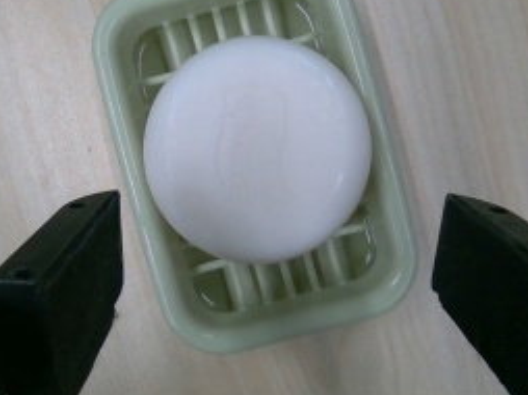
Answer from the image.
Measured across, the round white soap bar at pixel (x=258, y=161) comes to 6.3 centimeters.
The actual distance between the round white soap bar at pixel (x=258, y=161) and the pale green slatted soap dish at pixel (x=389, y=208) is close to 4.8 centimeters.
